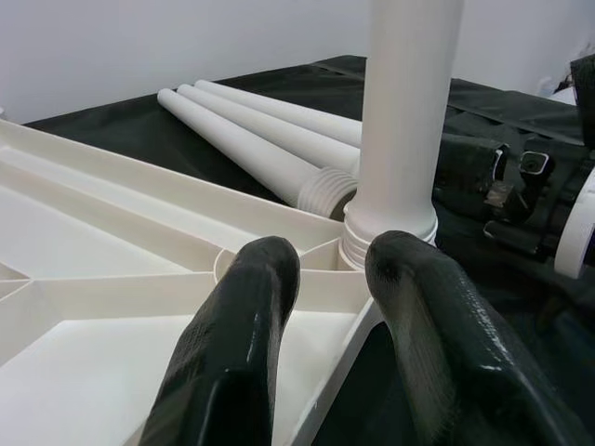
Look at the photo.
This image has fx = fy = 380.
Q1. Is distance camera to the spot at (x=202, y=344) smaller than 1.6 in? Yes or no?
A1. No

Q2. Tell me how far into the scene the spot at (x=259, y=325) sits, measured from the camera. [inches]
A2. 2.4 in

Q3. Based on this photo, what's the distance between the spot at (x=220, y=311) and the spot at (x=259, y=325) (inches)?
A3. 0.3 in

